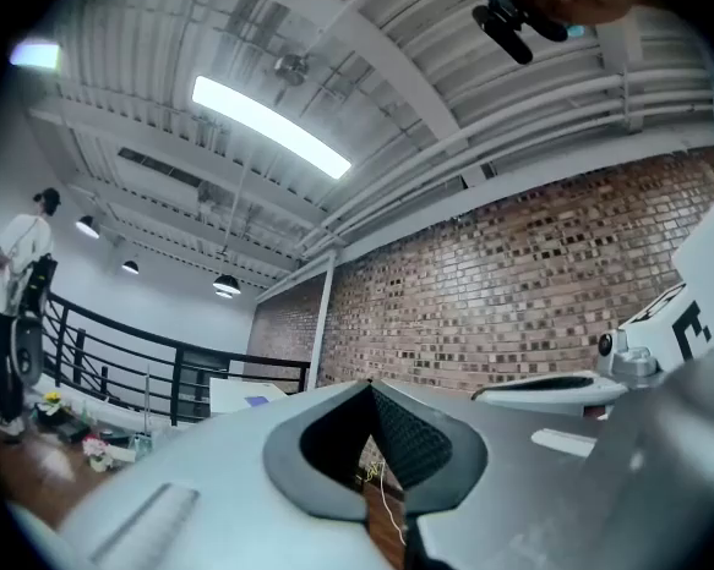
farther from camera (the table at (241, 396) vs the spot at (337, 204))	The spot at (337, 204)
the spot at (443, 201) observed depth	1.55 m
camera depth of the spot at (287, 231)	2.89 m
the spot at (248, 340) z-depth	5.73 m
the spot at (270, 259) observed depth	3.73 m
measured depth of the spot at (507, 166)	1.24 m
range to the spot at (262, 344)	4.63 m
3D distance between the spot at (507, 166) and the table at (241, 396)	2.91 m
